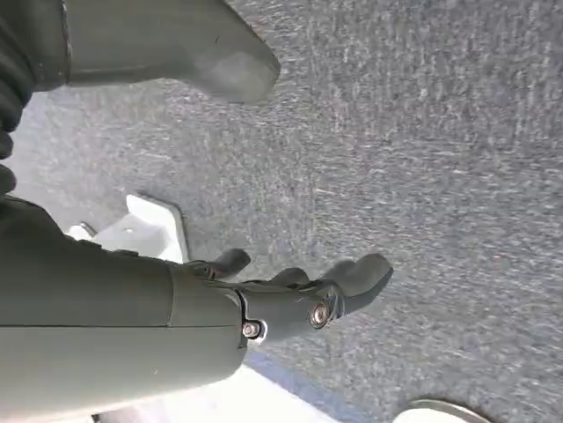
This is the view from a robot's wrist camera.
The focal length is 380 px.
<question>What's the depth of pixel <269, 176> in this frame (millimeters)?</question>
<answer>750 millimeters</answer>
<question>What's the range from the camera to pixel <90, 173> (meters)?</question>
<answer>1.239 meters</answer>
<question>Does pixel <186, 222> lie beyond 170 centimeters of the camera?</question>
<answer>nope</answer>
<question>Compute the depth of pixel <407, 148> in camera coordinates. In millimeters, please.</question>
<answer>556 millimeters</answer>
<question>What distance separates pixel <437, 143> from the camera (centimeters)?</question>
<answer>52.6 centimeters</answer>
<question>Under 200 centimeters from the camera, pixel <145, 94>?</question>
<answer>yep</answer>
